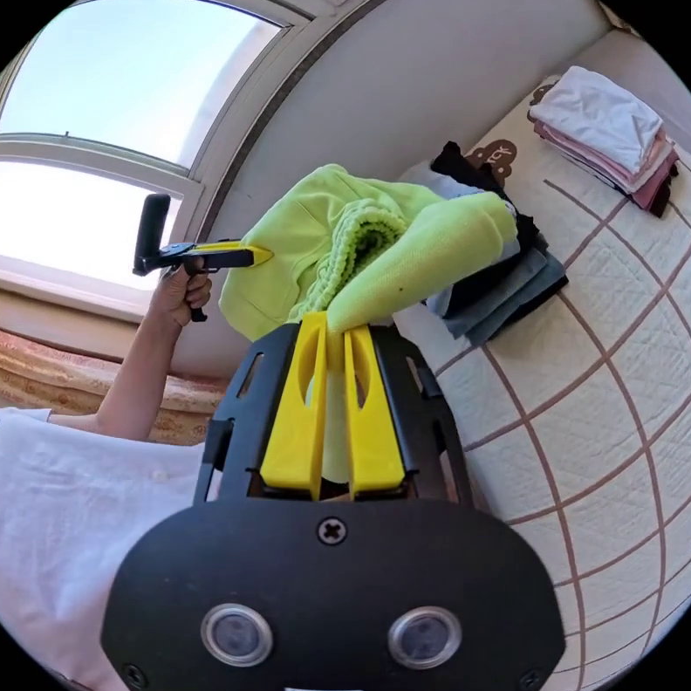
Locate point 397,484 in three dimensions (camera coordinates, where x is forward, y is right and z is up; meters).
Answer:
(0.060, 0.015, -0.038)

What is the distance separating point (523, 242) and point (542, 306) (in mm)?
135

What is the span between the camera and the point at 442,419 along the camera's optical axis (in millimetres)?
75

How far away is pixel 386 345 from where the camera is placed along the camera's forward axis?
0.10m

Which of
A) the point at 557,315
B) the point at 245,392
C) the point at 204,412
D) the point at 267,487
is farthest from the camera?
the point at 204,412

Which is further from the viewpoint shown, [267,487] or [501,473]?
[501,473]

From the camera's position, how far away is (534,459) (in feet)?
0.93

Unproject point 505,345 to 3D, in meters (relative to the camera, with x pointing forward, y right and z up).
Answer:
(0.362, 0.270, 0.002)

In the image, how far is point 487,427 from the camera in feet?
1.09

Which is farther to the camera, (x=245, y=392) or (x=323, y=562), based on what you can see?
(x=245, y=392)

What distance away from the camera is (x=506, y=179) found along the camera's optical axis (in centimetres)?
38.2

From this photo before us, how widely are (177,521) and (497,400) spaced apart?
411 mm

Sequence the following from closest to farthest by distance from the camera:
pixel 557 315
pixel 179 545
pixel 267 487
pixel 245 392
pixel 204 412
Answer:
pixel 179 545 → pixel 267 487 → pixel 245 392 → pixel 557 315 → pixel 204 412

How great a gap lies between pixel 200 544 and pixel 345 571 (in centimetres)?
3.3

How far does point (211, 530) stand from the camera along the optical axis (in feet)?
0.14

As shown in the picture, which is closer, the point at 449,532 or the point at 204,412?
the point at 449,532

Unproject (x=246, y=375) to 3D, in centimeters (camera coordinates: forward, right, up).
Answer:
(8.7, -3.7, -1.1)

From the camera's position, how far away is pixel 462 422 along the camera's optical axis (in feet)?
1.15

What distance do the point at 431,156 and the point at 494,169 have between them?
0.478 feet

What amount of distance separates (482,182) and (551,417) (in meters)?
0.36

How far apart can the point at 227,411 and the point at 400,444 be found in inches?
2.23

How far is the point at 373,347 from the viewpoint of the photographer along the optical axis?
10.0 cm

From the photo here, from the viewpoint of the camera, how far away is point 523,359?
1.098ft
